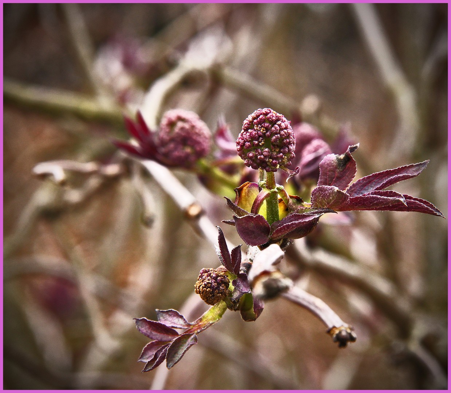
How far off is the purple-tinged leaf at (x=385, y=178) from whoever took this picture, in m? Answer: Close to 0.176m.
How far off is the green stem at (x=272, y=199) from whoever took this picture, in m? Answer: Close to 0.169m.
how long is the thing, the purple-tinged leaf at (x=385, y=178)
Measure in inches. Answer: Best guess, 1.1in.
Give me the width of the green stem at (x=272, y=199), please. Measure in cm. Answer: Probably around 0.4cm.
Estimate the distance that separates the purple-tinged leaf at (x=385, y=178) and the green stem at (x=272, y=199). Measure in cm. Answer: Just about 3.8cm.
